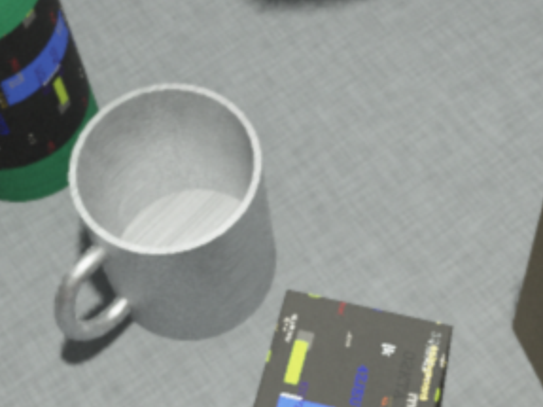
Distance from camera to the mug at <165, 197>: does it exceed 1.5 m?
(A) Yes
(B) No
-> (B) No
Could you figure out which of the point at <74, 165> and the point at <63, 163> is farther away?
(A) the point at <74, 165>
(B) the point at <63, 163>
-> (B) the point at <63, 163>
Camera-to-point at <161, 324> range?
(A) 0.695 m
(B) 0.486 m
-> (A) 0.695 m
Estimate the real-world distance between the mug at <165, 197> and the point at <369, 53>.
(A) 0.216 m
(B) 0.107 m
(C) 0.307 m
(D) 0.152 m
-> (D) 0.152 m
